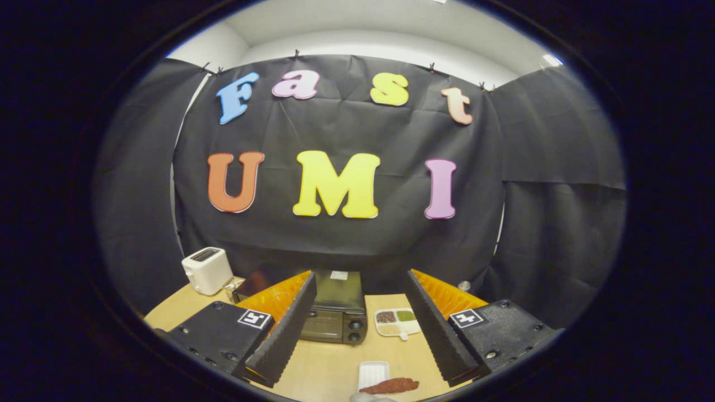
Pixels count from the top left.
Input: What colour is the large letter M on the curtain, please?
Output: Yellow.
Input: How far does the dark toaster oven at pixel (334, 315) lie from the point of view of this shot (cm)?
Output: 31.8
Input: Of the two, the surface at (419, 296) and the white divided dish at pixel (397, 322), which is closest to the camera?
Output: surface at (419, 296)
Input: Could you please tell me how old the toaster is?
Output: The photo can't show its age.
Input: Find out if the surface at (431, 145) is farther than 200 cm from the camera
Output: No.
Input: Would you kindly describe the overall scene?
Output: Two gripper jaws reach over a light wooden table holding a toaster, a small oven, a divided dish and a white tray with something reddish-brown by it. Behind the table hangs a dark curtain decorated with large, colourful letters.
